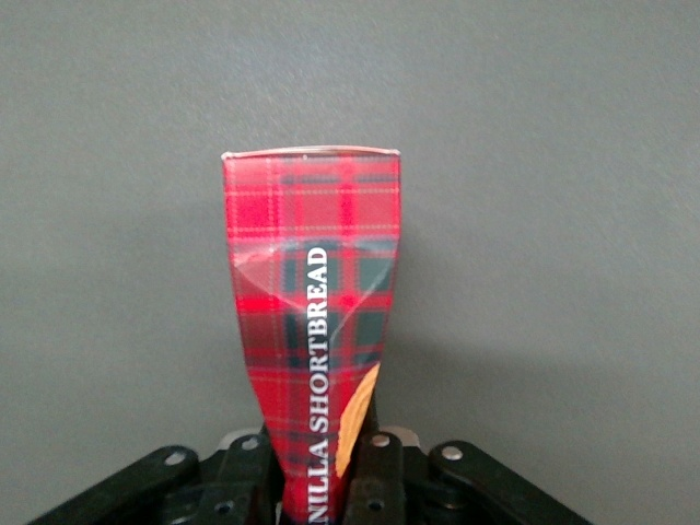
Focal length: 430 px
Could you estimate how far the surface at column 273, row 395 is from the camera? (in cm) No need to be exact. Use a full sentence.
The distance from the camera to the surface at column 273, row 395 is 11 cm.

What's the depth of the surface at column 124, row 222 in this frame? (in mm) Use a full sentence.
The surface at column 124, row 222 appears at a camera distance of 203 mm.

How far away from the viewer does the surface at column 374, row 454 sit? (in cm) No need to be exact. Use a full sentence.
The camera sees the surface at column 374, row 454 at a depth of 11 cm.

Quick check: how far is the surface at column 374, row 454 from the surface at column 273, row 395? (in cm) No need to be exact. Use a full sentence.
The direct distance between the surface at column 374, row 454 and the surface at column 273, row 395 works out to 3 cm.

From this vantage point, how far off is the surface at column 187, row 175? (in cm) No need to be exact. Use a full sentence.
The distance from the camera to the surface at column 187, row 175 is 20 cm.

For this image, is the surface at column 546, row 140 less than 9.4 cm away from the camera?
No

